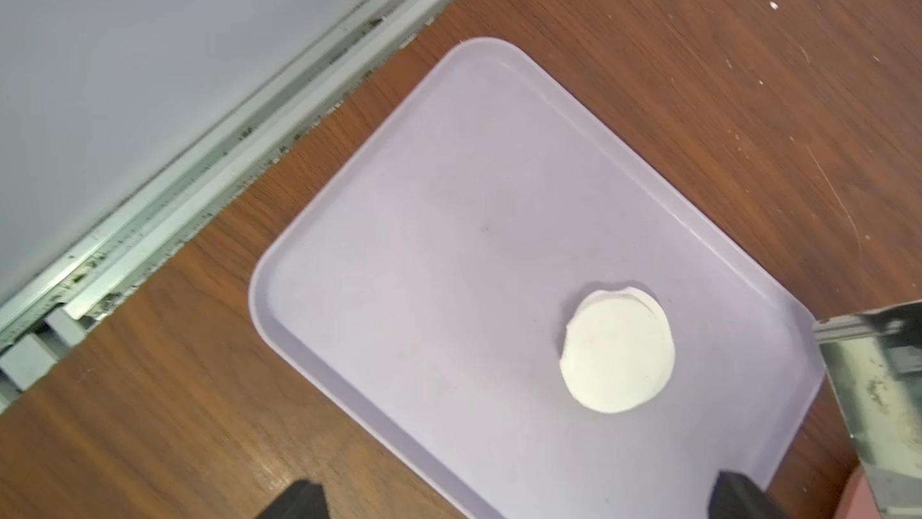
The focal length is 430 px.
How far does the hand have to reach forward to get level with the lavender tray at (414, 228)? Answer in a sentence. -> Along where the gripper points, the separation between its tips and the lavender tray is 181 mm.
I need to center on the dumpling wrappers. Shift left or right? Answer in a sentence. -> Aligning the TCP with the dumpling wrappers requires a shift to the right.
Could you work out how far sideways the hand must move to line up with the lavender tray? Answer in a sentence. -> The sideways correction needed to align the end effector with the lavender tray is 51 mm to the left.
Checking: how far is the dumpling wrappers from my camera right now? Answer in a sentence. -> From the viewpoint of this photo, the dumpling wrappers are 271 mm away.
